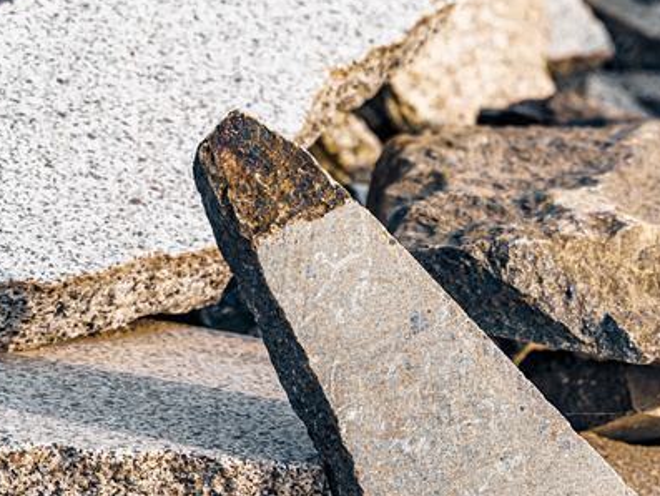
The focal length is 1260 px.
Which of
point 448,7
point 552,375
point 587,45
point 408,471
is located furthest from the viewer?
point 587,45

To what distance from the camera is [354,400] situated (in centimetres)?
206

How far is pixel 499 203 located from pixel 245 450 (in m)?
0.79

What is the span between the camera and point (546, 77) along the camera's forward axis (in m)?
3.82

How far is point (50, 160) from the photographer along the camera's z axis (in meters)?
2.54

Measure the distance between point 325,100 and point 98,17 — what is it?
0.50m

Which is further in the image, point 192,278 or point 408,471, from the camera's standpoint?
point 192,278

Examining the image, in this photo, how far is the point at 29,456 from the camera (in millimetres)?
2083

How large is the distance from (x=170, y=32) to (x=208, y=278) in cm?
57

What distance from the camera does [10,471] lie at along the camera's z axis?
2088mm

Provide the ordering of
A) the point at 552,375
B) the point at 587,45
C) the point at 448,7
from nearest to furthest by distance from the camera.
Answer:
the point at 552,375 < the point at 448,7 < the point at 587,45

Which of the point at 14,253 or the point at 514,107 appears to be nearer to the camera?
the point at 14,253

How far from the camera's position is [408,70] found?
3.45 m

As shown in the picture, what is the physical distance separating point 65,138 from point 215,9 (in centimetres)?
50

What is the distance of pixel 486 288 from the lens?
92.4 inches

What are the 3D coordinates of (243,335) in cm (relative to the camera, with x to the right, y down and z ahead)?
(-19, 20, 291)

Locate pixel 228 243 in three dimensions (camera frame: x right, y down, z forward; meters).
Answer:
(-0.17, -0.01, 2.16)

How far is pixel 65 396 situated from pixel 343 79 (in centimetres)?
98

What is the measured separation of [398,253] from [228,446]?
437mm

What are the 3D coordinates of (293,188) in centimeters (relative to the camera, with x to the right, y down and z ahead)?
(-6, -10, 212)

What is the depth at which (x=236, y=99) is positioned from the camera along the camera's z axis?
8.99 ft

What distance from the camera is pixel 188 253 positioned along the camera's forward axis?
98.7 inches

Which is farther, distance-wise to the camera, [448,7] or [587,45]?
[587,45]
